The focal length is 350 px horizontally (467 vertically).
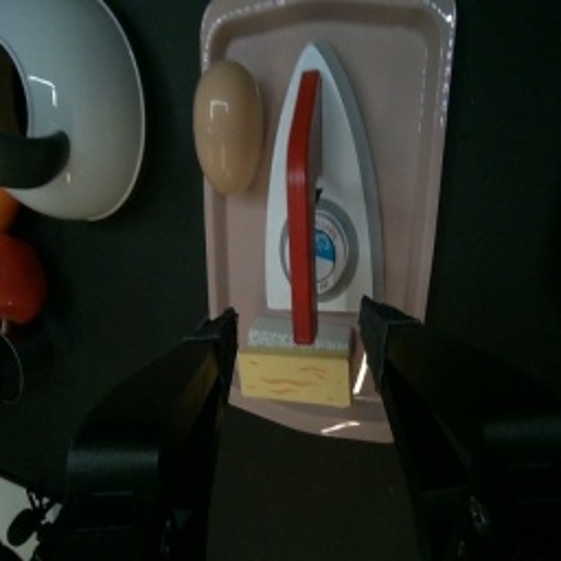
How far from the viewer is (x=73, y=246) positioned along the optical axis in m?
0.299

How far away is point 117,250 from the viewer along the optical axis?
0.286m

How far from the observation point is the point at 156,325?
289 millimetres

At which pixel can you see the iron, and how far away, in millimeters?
(307,209), 152 millimeters

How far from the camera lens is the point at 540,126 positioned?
0.185m

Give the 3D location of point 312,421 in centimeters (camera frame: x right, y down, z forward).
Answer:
(2.2, 7.9, 25.5)

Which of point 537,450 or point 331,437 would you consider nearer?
point 537,450

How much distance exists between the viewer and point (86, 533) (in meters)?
0.066

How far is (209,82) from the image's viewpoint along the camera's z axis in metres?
0.196

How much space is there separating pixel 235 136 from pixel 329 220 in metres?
0.065

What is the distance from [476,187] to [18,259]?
35.0 cm

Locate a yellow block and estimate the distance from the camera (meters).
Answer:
(299, 375), 0.222 meters

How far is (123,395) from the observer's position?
83 mm

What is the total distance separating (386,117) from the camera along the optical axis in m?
0.205

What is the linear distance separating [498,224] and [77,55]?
0.853 ft

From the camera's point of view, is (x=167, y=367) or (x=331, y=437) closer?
(x=167, y=367)

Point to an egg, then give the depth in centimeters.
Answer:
(229, 121), 19.5 centimeters

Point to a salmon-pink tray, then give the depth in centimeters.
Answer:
(417, 132), 20.1 centimeters

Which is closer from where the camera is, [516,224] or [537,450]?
[537,450]

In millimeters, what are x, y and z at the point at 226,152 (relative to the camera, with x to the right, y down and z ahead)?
(-32, -55, 200)

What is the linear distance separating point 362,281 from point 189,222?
136mm
